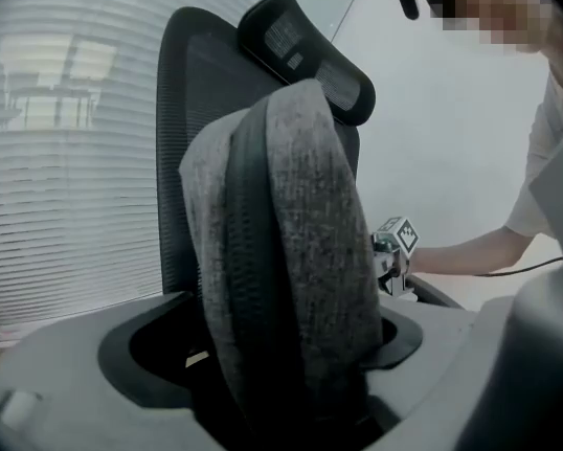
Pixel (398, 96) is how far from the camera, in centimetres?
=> around 49.5 centimetres
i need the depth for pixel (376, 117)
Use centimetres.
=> around 57.8 centimetres
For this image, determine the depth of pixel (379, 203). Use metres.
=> around 0.637 metres
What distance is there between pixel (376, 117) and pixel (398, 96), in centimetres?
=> around 14.9 centimetres
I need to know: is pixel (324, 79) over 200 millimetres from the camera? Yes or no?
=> yes
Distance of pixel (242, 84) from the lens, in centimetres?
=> around 17.9 centimetres
